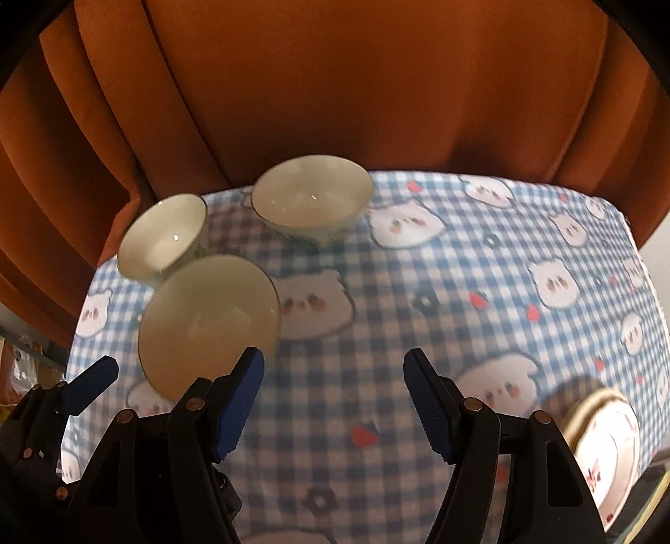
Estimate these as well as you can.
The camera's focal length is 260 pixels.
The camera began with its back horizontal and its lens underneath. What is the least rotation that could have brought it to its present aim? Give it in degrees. Approx. 34°
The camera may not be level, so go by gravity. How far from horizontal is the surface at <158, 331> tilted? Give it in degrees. Approx. 57°
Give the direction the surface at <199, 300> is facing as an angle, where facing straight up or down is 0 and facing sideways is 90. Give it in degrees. Approx. 56°
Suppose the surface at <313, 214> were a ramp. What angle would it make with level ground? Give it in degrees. Approx. 9°
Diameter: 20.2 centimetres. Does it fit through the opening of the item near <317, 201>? No
